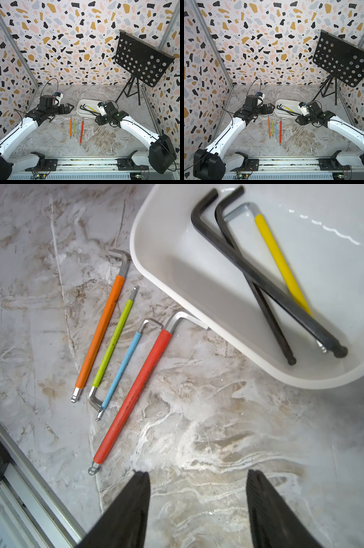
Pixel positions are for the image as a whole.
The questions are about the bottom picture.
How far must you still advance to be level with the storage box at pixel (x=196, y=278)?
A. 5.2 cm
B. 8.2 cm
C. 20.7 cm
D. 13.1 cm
C
